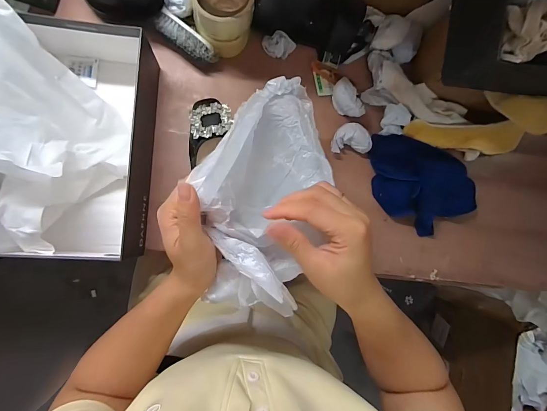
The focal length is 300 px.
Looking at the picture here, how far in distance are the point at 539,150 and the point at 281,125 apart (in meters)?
0.48

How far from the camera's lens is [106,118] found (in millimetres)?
398

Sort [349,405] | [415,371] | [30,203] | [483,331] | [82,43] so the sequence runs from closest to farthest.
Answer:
[349,405]
[415,371]
[30,203]
[82,43]
[483,331]

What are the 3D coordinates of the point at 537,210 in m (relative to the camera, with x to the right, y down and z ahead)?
(0.463, 0.009, 0.529)

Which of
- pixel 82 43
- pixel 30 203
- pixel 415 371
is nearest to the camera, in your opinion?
pixel 415 371

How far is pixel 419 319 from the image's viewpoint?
1.18 m

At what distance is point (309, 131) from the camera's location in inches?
14.96

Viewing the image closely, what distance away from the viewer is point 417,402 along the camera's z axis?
1.078 feet

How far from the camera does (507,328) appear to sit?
2.839 feet

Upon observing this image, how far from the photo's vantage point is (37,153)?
1.142ft

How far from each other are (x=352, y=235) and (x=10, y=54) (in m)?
0.39

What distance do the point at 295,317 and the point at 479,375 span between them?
81.6cm

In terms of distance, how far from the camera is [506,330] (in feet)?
2.84

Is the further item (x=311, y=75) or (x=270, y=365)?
(x=311, y=75)

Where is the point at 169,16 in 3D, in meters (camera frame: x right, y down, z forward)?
(-0.153, -0.279, 0.444)

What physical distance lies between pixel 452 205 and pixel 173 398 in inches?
18.85

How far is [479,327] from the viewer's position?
956mm

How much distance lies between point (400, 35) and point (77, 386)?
2.113 feet

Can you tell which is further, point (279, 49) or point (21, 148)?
point (279, 49)

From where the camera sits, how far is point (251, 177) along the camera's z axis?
1.224ft

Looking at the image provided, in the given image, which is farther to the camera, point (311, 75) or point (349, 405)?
point (311, 75)

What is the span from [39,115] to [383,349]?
1.528 feet

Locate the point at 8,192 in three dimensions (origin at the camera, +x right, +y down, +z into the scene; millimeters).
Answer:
(-318, -16, 355)
